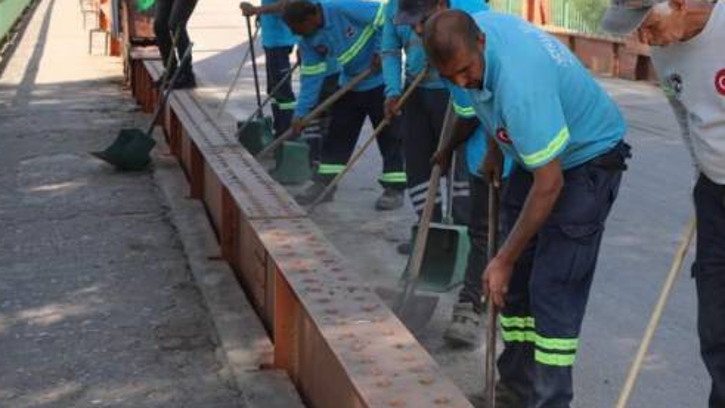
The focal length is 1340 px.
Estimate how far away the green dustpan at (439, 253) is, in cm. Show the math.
Endpoints: (451, 224), (437, 292)
Real size ≈ 28.6 cm
Size in pixels = √((451 − 437)² + (292 − 224)²) = 69 px
Distance from the camera = focal length × real size / size in pixels = 1340 × 28.6 / 69 = 555.4 cm
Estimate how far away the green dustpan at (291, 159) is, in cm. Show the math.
Endpoints: (291, 139), (291, 185)
Real size ≈ 29.7 cm
Size in pixels = 185 − 139 = 46 px
Distance from the camera = focal length × real size / size in pixels = 1340 × 29.7 / 46 = 865.2 cm
